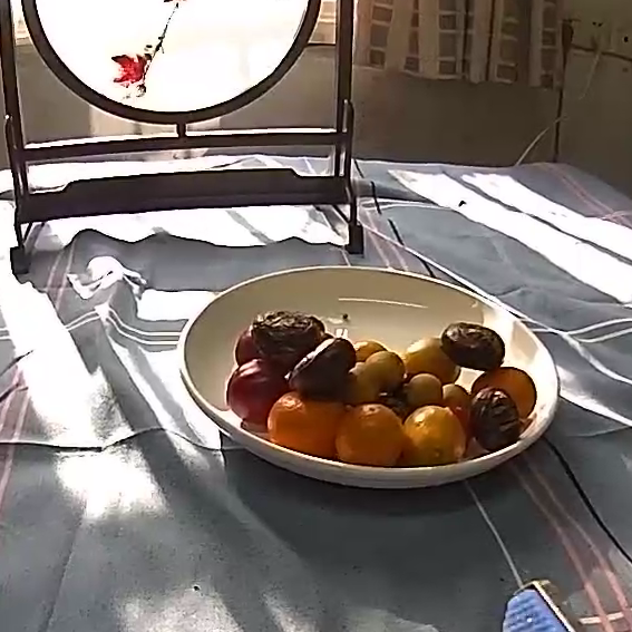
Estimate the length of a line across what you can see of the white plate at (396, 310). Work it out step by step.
Real size ≈ 25.0 cm
Opposite edges: (181, 361), (558, 394)
Size in the image = √((558 - 181)² + (394 - 361)²) = 378 px
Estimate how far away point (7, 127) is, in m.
0.62
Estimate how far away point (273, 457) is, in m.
0.38
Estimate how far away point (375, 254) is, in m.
0.68
